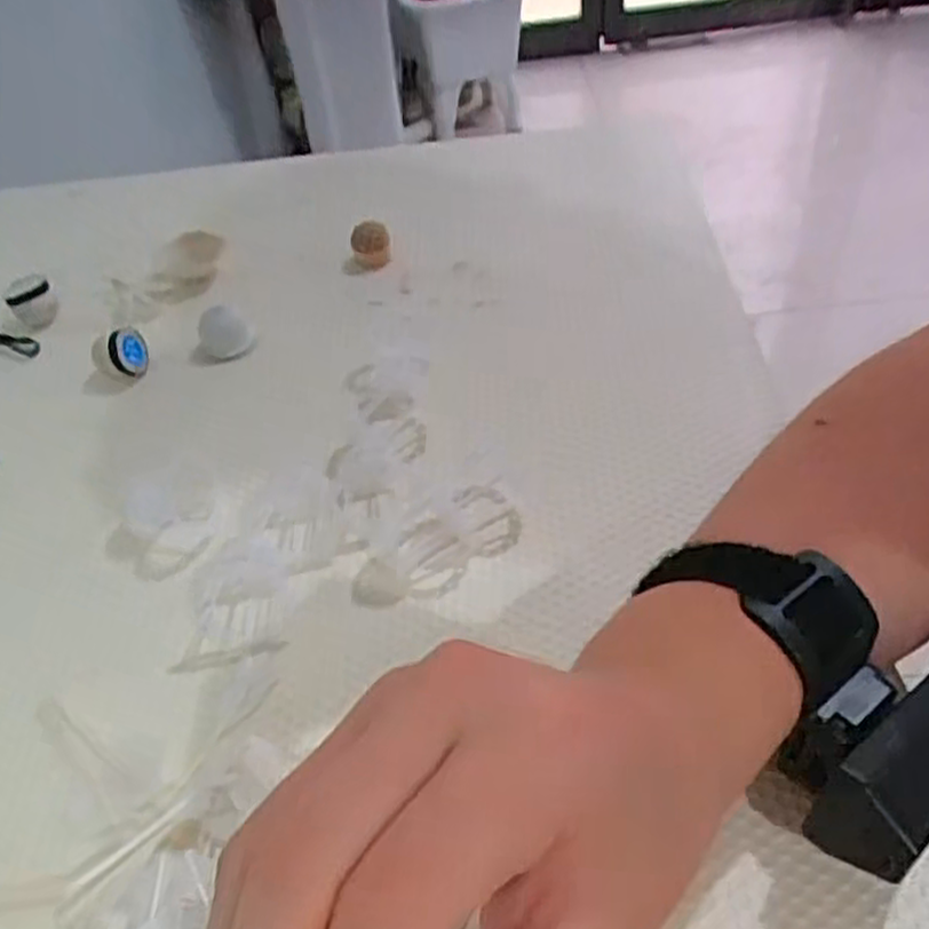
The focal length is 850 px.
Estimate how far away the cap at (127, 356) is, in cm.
47.7
